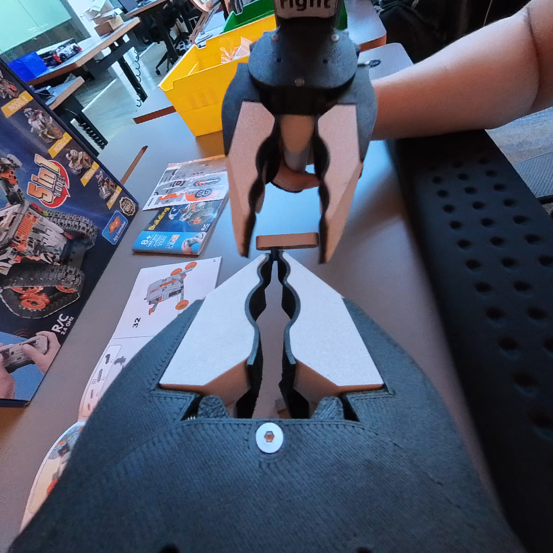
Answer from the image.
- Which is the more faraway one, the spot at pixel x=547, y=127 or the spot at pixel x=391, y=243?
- The spot at pixel x=547, y=127 is the farther one.
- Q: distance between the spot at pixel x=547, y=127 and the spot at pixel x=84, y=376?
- Straight line: 201.9 cm.
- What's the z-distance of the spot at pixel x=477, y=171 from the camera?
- It's 23.5 cm away.
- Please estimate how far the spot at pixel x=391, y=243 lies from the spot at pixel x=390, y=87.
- Approximately 16.3 cm.
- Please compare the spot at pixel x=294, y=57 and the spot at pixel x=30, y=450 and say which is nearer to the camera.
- The spot at pixel x=294, y=57 is nearer.
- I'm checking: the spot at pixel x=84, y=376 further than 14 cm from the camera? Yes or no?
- Yes
